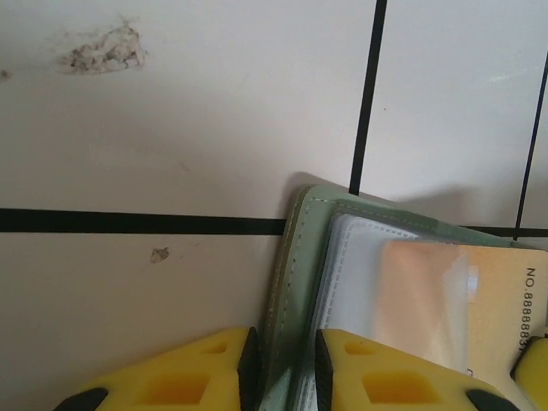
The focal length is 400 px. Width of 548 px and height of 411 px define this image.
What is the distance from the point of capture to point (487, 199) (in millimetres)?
146

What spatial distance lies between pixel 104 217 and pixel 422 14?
0.329 feet

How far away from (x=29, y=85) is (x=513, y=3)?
0.502 feet

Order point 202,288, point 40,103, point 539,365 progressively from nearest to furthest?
point 40,103 < point 202,288 < point 539,365

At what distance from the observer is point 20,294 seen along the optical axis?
67mm

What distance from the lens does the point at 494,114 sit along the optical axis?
0.460 feet

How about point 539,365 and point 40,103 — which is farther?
point 539,365

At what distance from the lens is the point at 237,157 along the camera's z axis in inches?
3.36

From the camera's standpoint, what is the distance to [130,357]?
79 millimetres

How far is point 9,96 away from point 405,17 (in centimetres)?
9.6

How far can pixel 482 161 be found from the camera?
0.461 ft

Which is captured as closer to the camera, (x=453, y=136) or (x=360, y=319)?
(x=360, y=319)

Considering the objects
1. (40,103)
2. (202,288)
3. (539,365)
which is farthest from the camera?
(539,365)

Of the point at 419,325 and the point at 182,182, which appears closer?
the point at 182,182

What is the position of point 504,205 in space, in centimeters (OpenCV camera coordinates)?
(9.2, 0.0, 15.4)

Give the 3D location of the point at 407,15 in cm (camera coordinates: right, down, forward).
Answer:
(3.7, -5.3, 10.8)

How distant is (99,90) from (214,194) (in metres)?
0.029

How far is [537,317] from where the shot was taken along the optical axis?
4.55 inches

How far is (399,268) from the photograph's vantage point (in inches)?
4.01

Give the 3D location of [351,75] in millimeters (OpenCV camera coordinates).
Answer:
(20, -33, 100)

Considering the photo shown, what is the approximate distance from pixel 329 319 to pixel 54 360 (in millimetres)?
57

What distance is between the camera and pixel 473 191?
0.460 feet

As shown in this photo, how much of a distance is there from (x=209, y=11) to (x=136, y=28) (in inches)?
0.59
